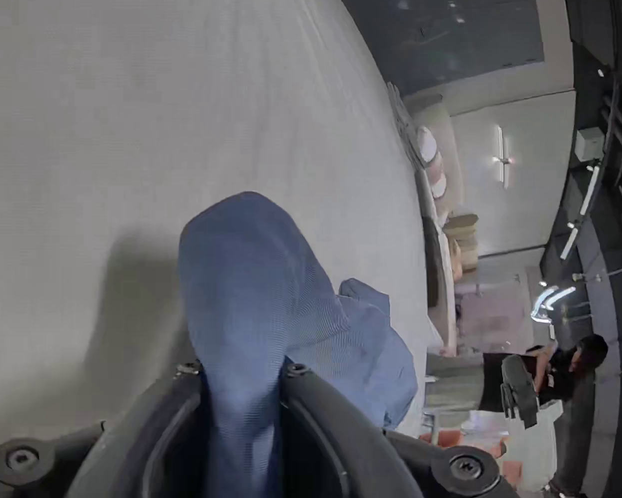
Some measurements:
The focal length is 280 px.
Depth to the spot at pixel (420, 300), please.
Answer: Approximately 91.0 cm
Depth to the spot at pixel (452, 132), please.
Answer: Approximately 295.5 cm
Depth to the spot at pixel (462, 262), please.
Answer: Approximately 544.9 cm
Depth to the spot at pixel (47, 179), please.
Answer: Approximately 7.4 cm
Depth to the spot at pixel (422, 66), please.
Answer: Approximately 246.3 cm
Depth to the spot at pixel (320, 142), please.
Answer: Approximately 32.0 cm
